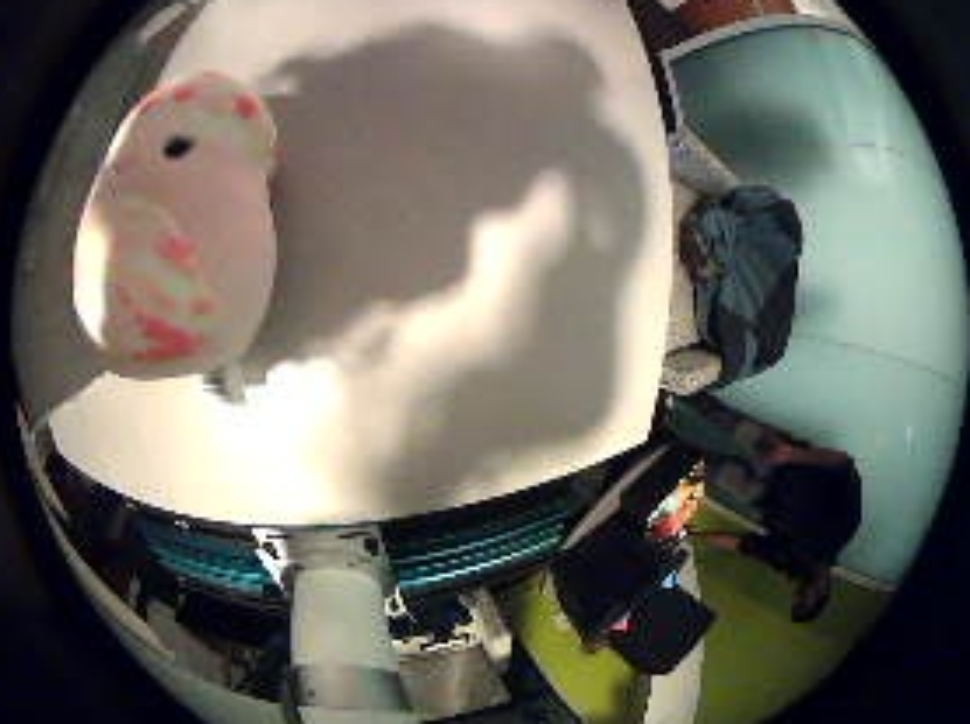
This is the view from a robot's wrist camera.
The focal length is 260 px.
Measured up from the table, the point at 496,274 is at 0.0 cm.
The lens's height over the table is 16.2 cm.
